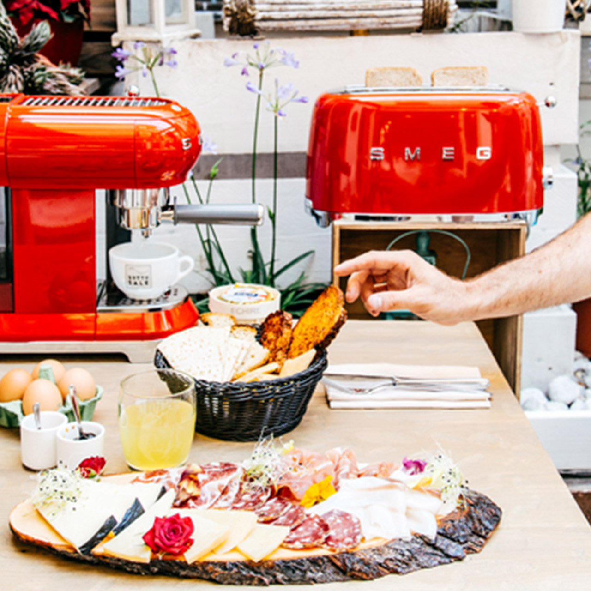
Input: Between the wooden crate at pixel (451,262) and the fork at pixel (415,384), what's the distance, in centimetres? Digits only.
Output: 96.5
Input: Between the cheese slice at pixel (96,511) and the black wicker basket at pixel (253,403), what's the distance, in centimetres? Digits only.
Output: 24.8
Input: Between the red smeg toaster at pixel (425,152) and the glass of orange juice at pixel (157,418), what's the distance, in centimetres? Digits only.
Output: 83.1
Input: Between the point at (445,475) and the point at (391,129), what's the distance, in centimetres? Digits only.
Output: 84.4
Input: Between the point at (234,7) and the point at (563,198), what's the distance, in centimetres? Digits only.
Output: 75.3
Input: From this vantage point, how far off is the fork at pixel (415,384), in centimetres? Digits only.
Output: 163.9
